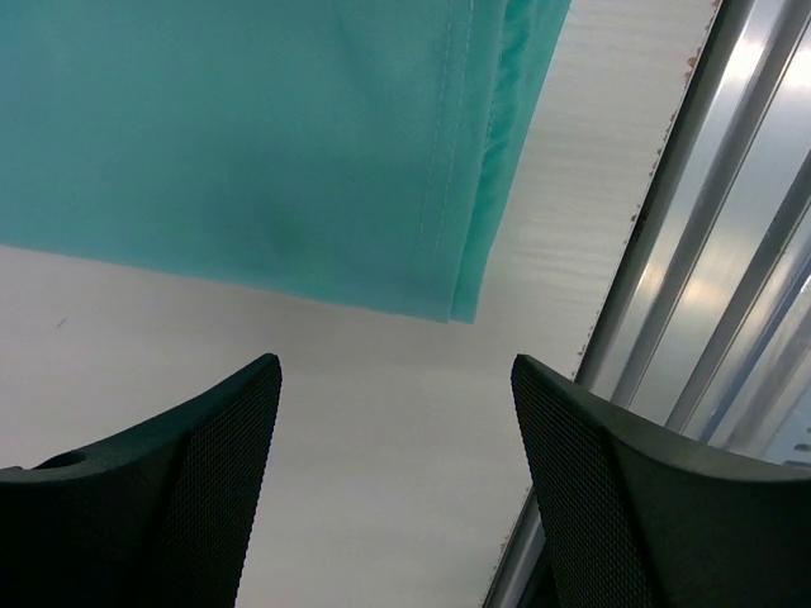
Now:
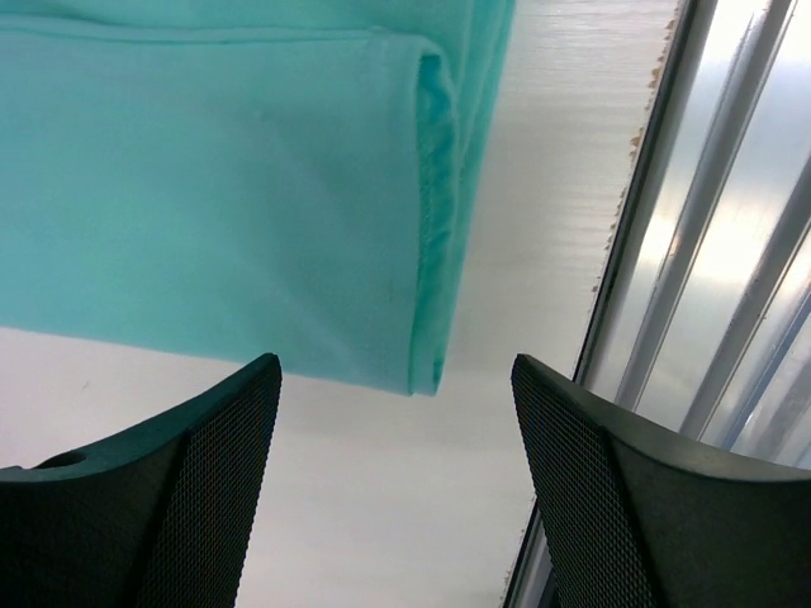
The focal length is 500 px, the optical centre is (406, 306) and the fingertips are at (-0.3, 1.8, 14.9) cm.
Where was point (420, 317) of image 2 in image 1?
[472, 230]
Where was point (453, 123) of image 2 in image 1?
[530, 20]
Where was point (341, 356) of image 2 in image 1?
[376, 278]
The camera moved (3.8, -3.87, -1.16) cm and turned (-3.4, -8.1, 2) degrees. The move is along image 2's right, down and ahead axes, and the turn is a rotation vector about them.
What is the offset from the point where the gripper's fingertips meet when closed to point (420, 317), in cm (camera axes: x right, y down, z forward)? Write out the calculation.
Same point in image 1: (472, 230)
Lens distortion: small
Without the rotation = (472, 230) rotated by (3.4, 8.1, -2) degrees = (544, 193)
Parallax in x = 544 - 420 = 124 px
Pixels from centre = 544 - 406 = 138 px
Depth = (focal length * move right - pixels from centre * move ahead) / parallax = (500 * 3.8 - 138 * (-1.16)) / 124 = (1900 - (-160.08)) / 124 = 2060.08 / 124 = 16.6 cm
Right of the camera = (x - centre x) * depth / focal length = (420 - 406) * 16.6 / 500 = 0.5 cm
Down from the camera = (y - centre y) * depth / focal length = (317 - 306) * 16.6 / 500 = 0.4 cm
From the fingertips = (right, down, depth) - fingertips = (0.5, 0.4, 16.6) - (-0.3, 1.8, 14.9) = (0.8, -1.4, 1.7) cm
Between the fingers? no
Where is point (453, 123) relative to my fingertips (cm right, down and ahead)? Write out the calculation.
Same point in image 1: (530, 20)
Lens distortion: small
Without the rotation = (530, 20) rotated by (3.4, 8.1, -2) degrees = (603, -41)
Parallax in y = -41 - 123 = -164 px
Pixels from centre = -41 - 306 = -347 px
Depth = (focal length * move down - pixels from centre * move ahead) / parallax = (500 * (-3.87) - (-347) * (-1.16)) / (-164) = (-1935 - 402.52) / (-164) = -2337.52 / (-164) = 14.3 cm
Right of the camera = (x - centre x) * depth / focal length = (453 - 406) * 14.3 / 500 = 1.3 cm
Down from the camera = (y - centre y) * depth / focal length = (123 - 306) * 14.3 / 500 = -5.2 cm
From the fingertips = (right, down, depth) - fingertips = (1.3, -5.2, 14.3) - (-0.3, 1.8, 14.9) = (1.6, -7.0, -0.6) cm
Between the fingers? no
